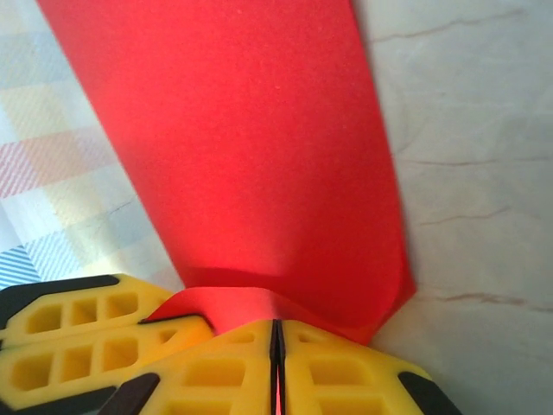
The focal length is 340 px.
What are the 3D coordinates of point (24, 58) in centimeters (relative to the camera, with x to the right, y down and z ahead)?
(-12.2, -7.4, 16.6)

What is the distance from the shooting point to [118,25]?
0.09 meters

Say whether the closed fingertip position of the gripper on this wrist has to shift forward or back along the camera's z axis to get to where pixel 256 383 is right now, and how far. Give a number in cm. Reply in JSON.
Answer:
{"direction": "back", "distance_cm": 3.4}

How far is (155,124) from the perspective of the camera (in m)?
0.10

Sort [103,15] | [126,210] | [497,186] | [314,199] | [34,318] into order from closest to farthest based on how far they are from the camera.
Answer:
[497,186]
[314,199]
[103,15]
[34,318]
[126,210]

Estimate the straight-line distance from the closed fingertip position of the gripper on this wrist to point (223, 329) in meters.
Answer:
0.03

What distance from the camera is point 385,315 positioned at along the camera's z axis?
6.8 centimetres

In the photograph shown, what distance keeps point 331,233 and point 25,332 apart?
0.349 ft

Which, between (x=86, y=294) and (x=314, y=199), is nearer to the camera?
(x=314, y=199)

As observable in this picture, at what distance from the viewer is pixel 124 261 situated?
184 mm

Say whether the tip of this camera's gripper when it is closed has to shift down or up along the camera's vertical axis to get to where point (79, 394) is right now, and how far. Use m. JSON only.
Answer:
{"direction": "down", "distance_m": 0.018}

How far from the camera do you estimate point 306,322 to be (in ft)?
0.28

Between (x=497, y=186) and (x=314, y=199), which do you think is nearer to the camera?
(x=497, y=186)

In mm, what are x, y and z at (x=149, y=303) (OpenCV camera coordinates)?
(-45, 35, 123)

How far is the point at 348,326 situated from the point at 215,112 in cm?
5.7

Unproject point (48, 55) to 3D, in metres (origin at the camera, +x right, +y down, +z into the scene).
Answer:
(-0.095, -0.065, 0.142)

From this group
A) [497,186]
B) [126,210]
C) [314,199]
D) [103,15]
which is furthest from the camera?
[126,210]

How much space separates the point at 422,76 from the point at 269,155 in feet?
0.11

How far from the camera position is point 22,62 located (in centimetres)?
17.2

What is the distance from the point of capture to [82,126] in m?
0.15

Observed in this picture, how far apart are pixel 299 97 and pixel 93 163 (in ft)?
0.43

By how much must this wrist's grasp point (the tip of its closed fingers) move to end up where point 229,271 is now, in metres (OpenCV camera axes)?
(-0.015, -0.016, 0.011)

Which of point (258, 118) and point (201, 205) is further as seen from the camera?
point (201, 205)

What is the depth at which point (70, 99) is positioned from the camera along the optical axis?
0.476 ft

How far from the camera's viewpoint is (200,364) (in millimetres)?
68

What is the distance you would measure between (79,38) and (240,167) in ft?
0.23

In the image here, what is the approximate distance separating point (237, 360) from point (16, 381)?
0.250ft
